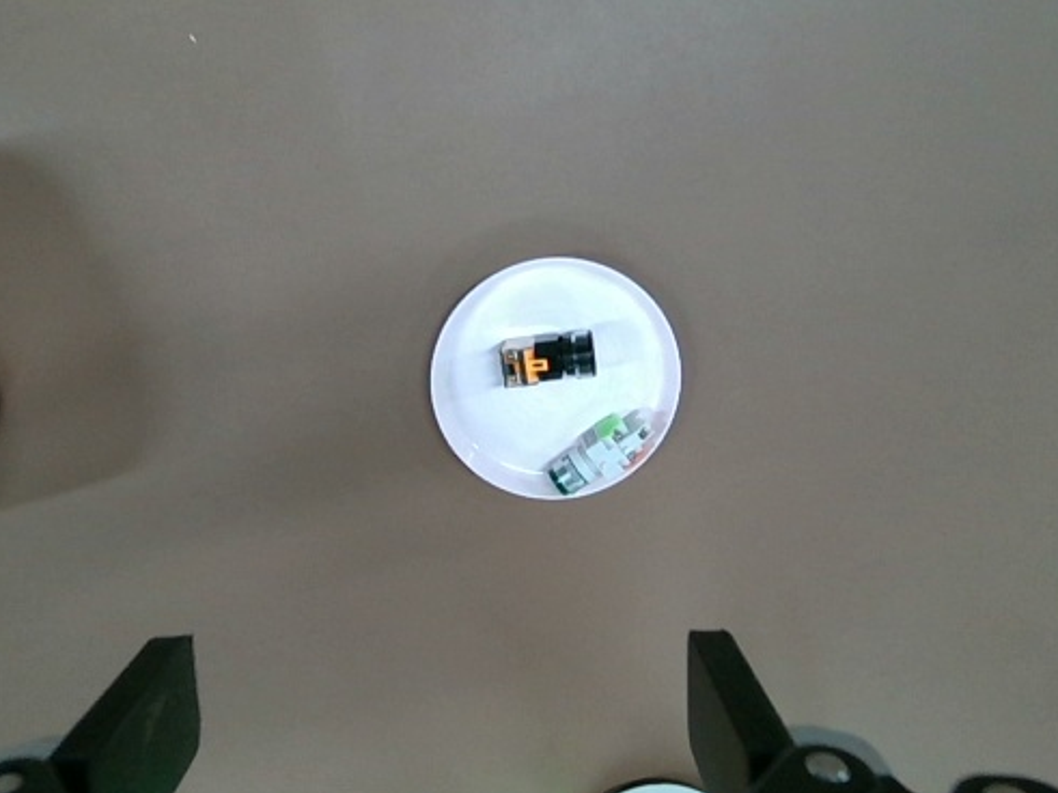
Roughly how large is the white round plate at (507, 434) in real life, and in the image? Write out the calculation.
True span: about 18.5 cm
Edge pixels: (432, 379), (679, 379)
Span in pixels = 679 - 432 = 247 px
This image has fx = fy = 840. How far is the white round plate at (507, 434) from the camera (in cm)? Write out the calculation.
Distance from the camera = focal length * true span / span in pixels = 840 * 18.5 / 247 = 62.9 cm
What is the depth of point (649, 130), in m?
0.59
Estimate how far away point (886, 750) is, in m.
0.72
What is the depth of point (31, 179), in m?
0.59
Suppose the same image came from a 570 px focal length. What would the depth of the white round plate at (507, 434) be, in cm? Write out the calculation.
Distance from the camera = focal length * true span / span in pixels = 570 * 18.5 / 247 = 42.7 cm
